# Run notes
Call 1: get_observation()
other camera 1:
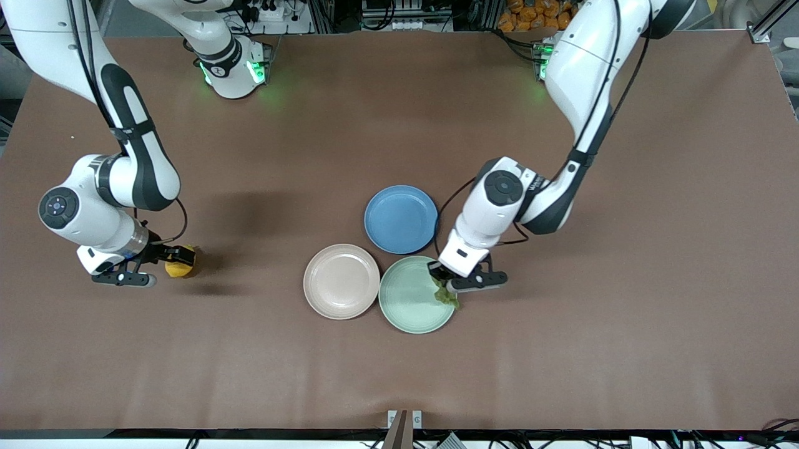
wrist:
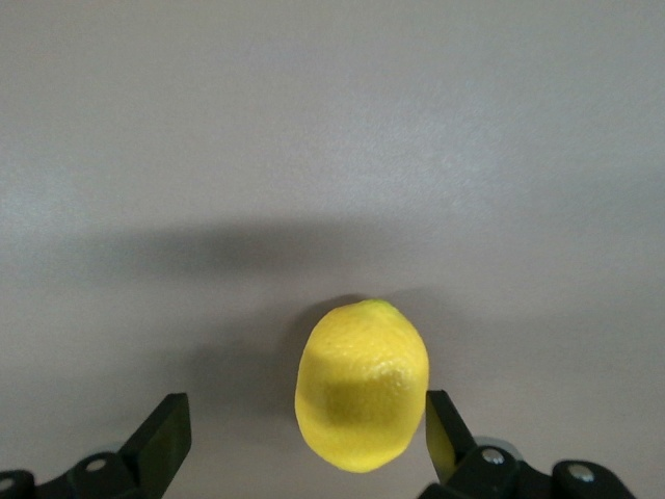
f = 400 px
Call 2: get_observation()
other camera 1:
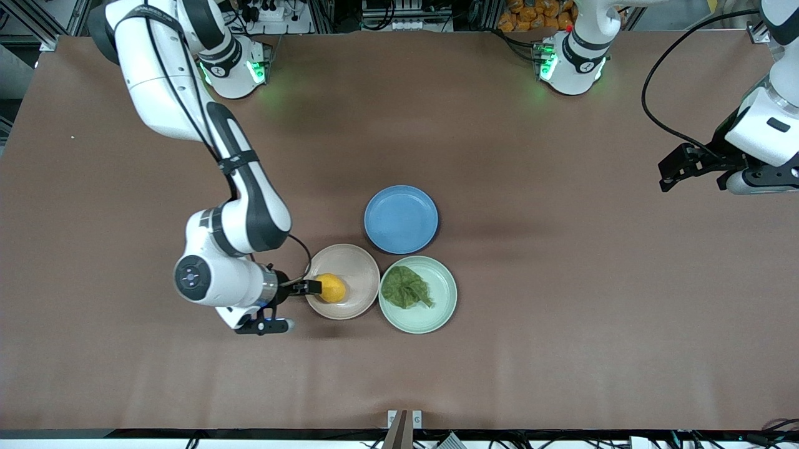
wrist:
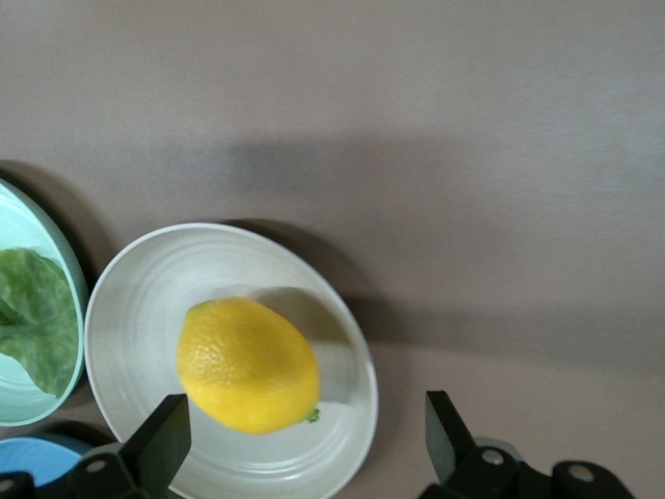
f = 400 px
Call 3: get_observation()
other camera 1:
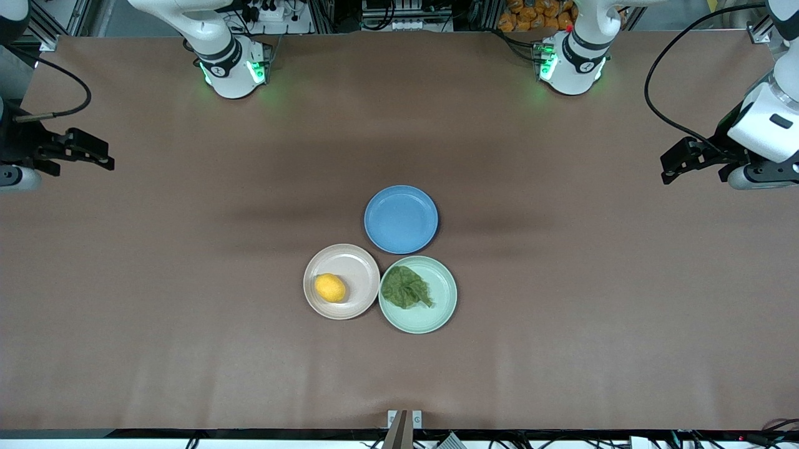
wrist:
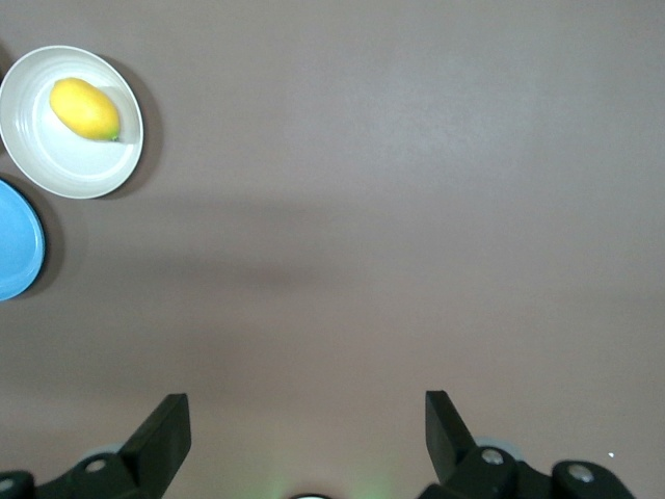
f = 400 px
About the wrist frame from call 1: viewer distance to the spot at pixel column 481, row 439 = 0.228 metres
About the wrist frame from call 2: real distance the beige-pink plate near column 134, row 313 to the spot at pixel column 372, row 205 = 0.173 metres
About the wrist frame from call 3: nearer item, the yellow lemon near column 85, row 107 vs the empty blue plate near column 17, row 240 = the yellow lemon
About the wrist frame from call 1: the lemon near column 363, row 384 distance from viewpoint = 0.167 metres
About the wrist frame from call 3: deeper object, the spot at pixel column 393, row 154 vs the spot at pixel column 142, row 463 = the spot at pixel column 393, row 154
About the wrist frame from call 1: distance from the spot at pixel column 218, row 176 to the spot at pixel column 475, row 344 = 0.171 metres
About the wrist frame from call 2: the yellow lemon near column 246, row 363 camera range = 0.194 metres
